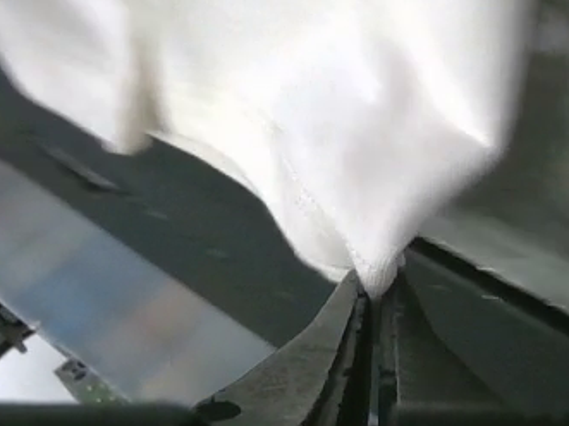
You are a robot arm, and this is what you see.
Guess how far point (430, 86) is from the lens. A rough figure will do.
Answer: Roughly 13 centimeters
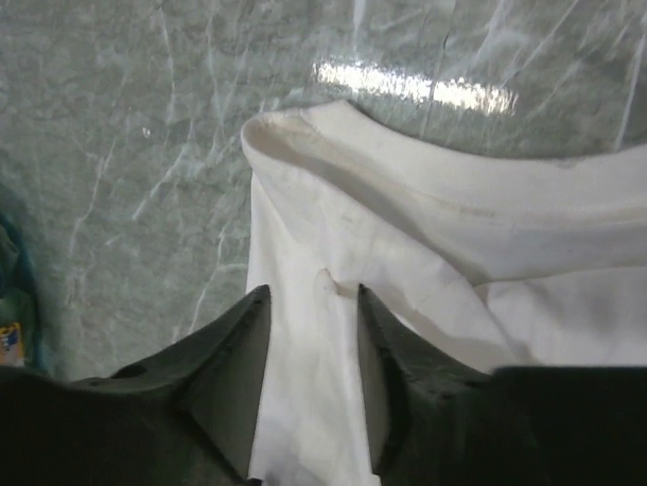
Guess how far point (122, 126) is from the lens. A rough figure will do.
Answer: Roughly 28 centimeters
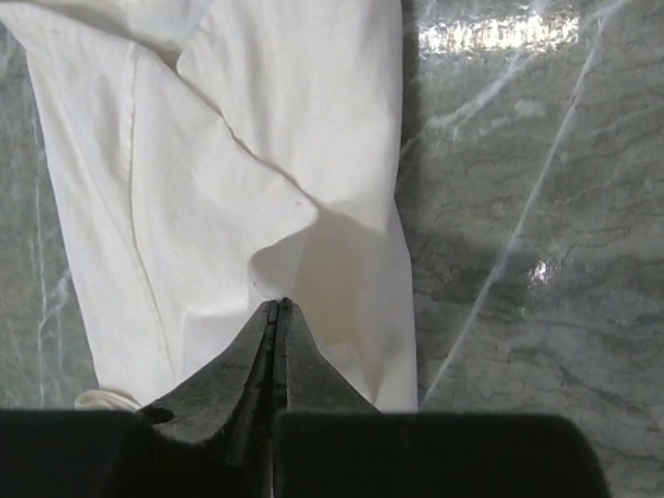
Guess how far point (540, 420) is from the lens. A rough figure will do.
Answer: Roughly 3 centimeters
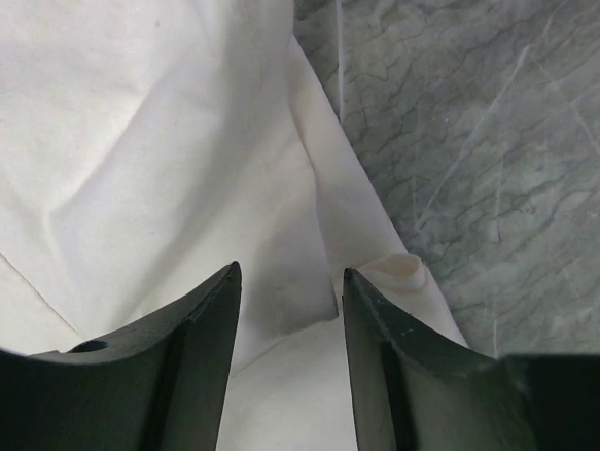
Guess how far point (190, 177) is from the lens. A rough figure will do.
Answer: Roughly 17 centimeters
